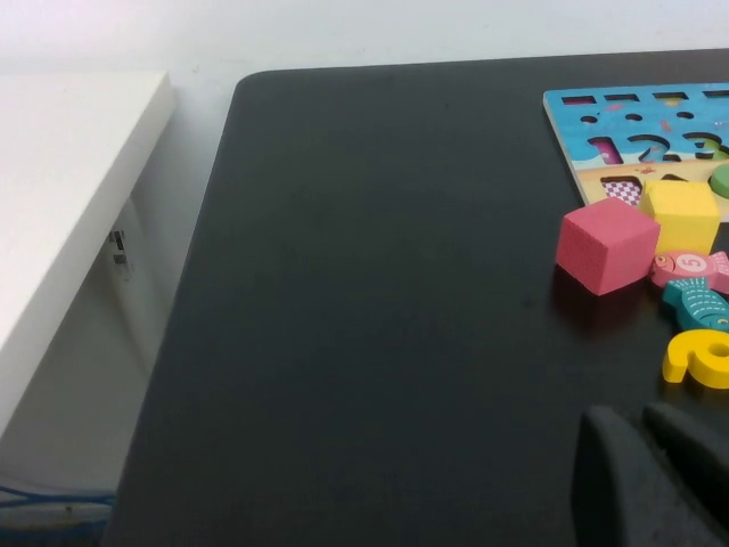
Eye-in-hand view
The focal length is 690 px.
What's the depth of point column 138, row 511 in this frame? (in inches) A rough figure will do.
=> 12 inches
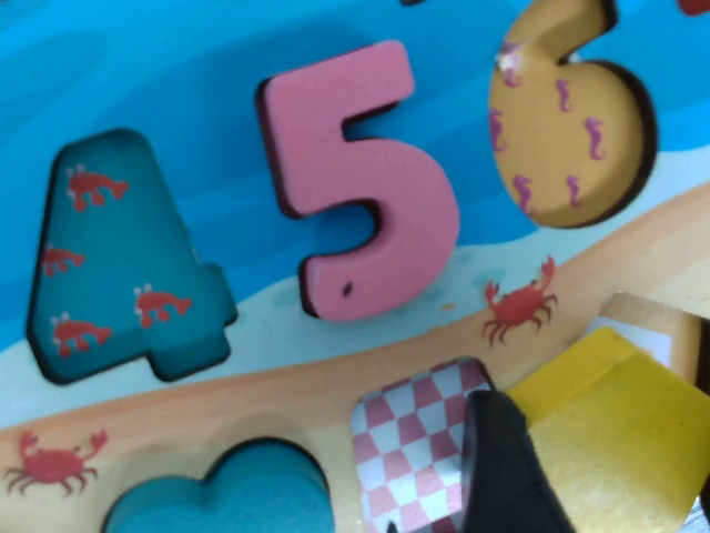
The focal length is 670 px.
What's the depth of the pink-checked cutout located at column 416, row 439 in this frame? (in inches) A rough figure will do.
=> 5 inches
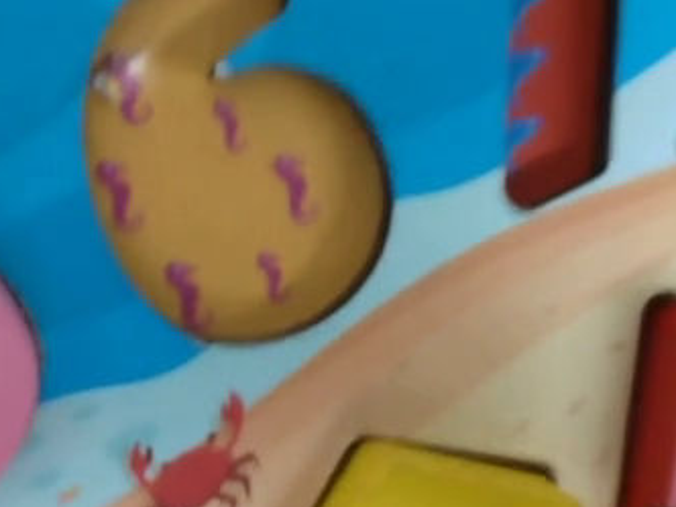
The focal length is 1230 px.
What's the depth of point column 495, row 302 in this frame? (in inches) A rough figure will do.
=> 6 inches
